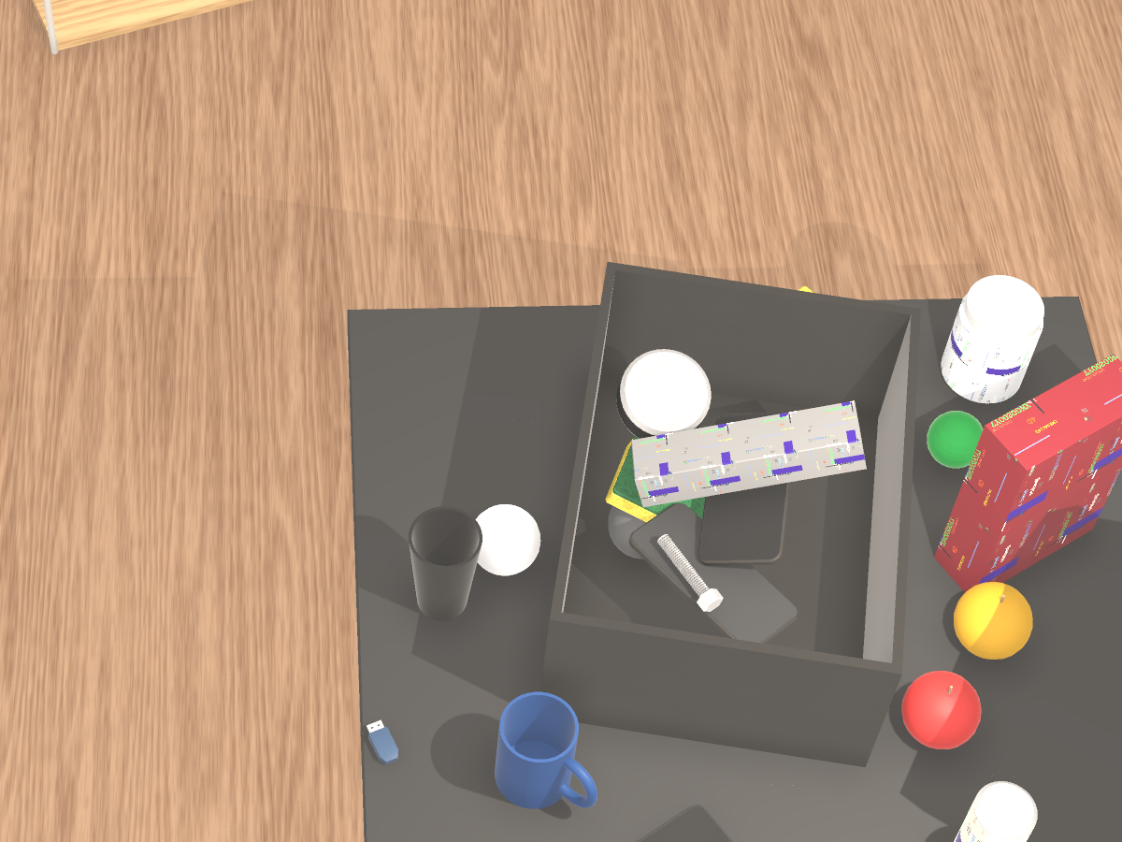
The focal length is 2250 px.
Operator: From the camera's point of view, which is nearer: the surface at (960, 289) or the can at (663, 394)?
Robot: can at (663, 394)
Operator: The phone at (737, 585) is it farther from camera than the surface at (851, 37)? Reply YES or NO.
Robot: NO
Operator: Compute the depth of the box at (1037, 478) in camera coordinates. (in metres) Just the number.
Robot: 1.99
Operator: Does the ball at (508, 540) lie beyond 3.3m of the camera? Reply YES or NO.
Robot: NO
